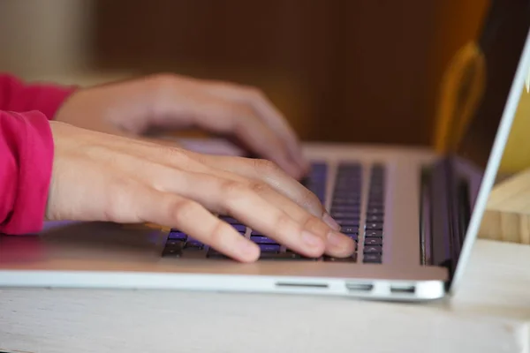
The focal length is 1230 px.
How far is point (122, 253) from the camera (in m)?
0.562
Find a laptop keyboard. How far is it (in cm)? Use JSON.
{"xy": [337, 210], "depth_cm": 64.7}
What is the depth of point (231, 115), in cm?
77.0
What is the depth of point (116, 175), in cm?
56.9
